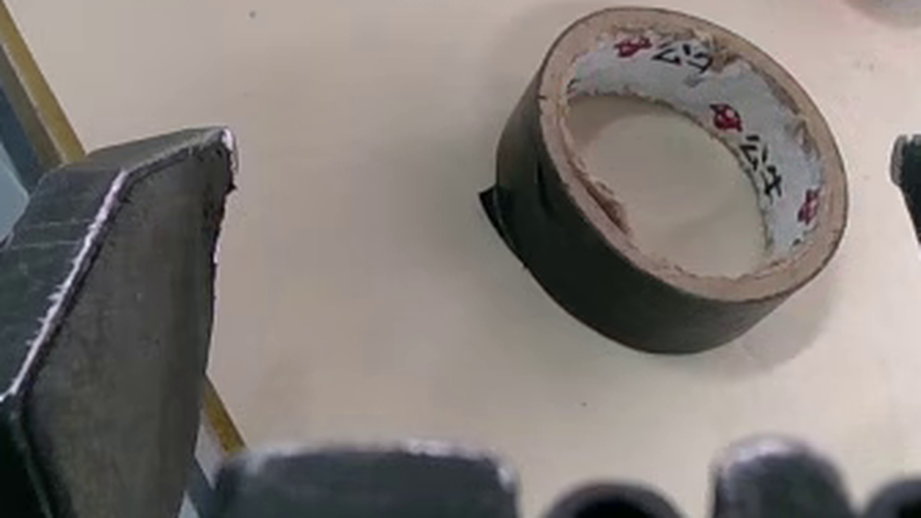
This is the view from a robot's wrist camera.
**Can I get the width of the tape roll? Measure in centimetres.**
~4.8 centimetres.

